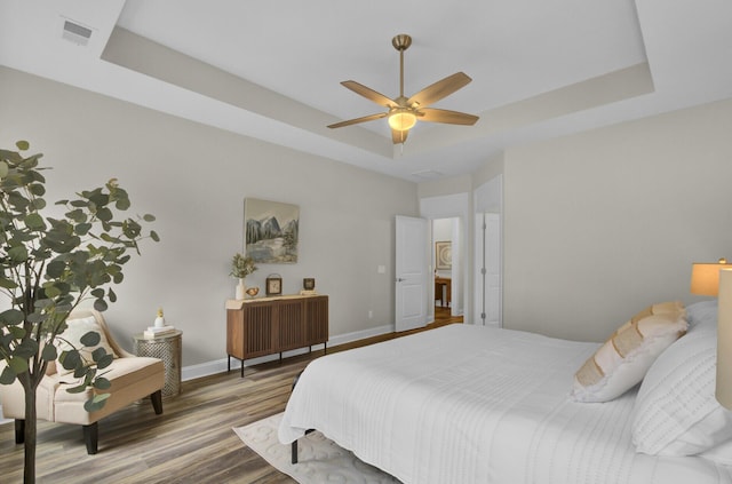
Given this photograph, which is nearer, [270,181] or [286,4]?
[286,4]

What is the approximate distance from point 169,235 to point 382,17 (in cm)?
277

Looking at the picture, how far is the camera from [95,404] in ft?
2.96

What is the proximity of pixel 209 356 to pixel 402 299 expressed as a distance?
3178 mm

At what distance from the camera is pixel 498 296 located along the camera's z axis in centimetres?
534

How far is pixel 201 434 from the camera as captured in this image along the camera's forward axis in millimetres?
2686

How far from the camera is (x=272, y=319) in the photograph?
13.8ft

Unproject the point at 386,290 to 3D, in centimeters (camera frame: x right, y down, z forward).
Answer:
(32, 77, 612)

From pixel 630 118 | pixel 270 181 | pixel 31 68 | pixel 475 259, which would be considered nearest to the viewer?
pixel 31 68

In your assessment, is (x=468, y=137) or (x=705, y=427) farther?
(x=468, y=137)

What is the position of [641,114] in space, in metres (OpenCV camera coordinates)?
(2.69, -1.24, 3.71)

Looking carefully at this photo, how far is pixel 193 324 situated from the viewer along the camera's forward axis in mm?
3914

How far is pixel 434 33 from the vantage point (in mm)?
2883

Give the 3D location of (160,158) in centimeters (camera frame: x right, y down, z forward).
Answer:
(-202, -82, 373)

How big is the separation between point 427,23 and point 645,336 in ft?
7.95

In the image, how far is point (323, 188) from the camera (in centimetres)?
518

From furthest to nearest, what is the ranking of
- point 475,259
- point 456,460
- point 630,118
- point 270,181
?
point 475,259 > point 270,181 > point 630,118 > point 456,460

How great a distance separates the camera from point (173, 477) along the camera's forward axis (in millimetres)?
2178

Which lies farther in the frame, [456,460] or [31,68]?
[31,68]

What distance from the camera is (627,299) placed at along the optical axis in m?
3.83

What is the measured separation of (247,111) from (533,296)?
148 inches

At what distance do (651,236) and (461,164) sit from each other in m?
2.50

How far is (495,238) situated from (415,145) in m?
1.82
